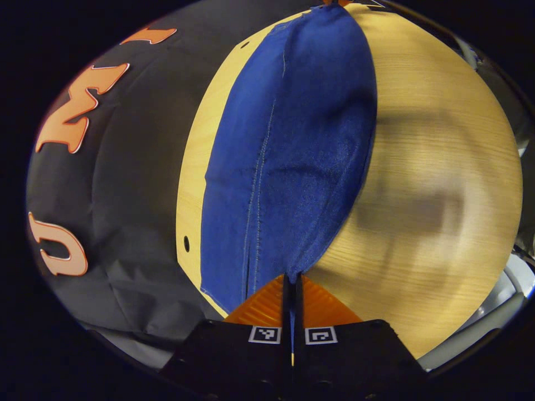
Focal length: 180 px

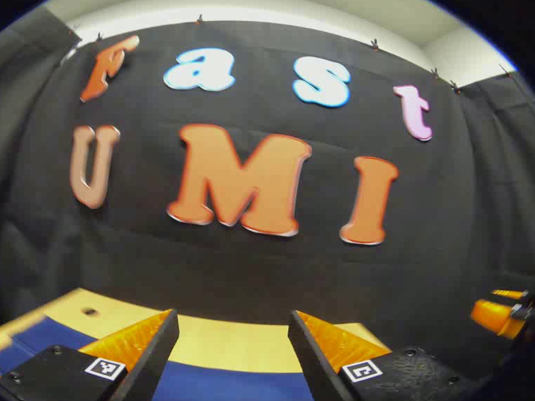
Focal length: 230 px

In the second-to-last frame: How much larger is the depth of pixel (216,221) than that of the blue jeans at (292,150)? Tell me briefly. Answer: Approximately 12.5 cm.
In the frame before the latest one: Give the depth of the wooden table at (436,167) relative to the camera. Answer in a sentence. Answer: It's roughly 8.7 cm from the lens.
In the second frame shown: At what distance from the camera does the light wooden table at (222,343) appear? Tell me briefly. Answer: Estimated at 54.6 cm.
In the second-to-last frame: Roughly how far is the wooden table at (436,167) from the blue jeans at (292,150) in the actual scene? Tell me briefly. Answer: Close to 14.9 cm.
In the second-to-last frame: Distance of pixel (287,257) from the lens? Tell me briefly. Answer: 18.4 cm or so.
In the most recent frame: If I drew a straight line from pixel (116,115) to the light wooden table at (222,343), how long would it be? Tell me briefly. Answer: Looks like 94.9 cm.
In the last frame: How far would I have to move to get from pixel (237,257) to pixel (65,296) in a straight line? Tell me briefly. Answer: About 74.7 cm.
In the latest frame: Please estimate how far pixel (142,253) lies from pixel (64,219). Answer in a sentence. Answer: I'd say 39.6 cm.
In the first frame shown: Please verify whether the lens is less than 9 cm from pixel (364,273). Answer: no
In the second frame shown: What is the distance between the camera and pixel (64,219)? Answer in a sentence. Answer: The depth is 60.0 cm.
